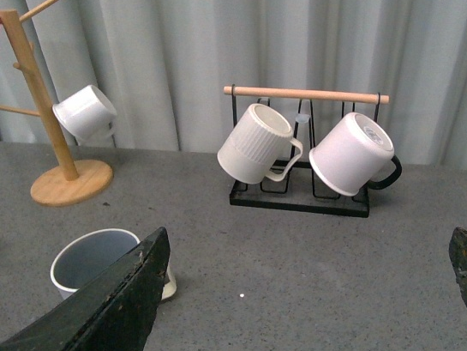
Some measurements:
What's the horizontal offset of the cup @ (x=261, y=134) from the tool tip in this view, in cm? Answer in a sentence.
The arm's lateral step to align the jaws with the cup @ (x=261, y=134) is 2.7 cm left.

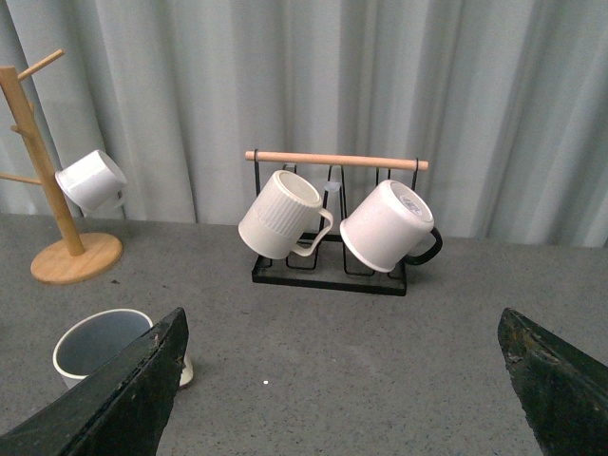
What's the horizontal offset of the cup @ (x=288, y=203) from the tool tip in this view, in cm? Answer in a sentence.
The arm's lateral step to align the jaws with the cup @ (x=288, y=203) is 3.0 cm left.

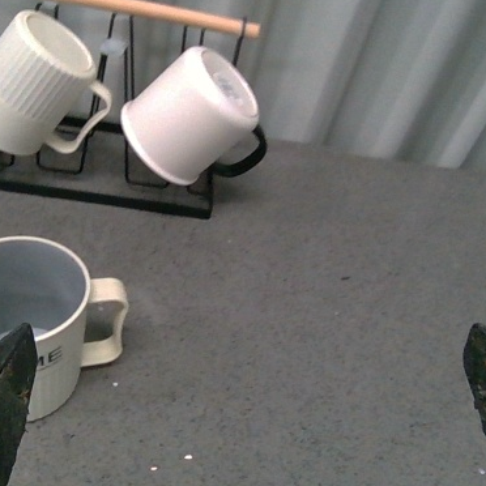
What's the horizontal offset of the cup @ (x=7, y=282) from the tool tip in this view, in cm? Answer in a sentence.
The arm's lateral step to align the jaws with the cup @ (x=7, y=282) is 13.5 cm left.

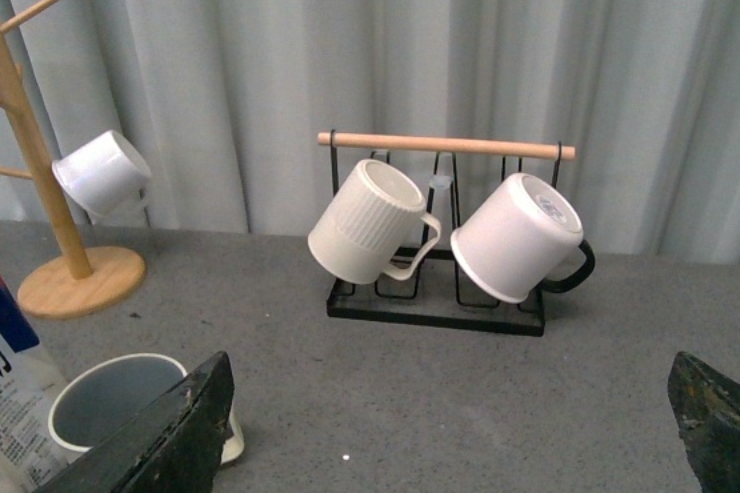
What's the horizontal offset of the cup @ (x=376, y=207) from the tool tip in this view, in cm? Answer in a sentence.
The arm's lateral step to align the jaws with the cup @ (x=376, y=207) is 2.7 cm left.

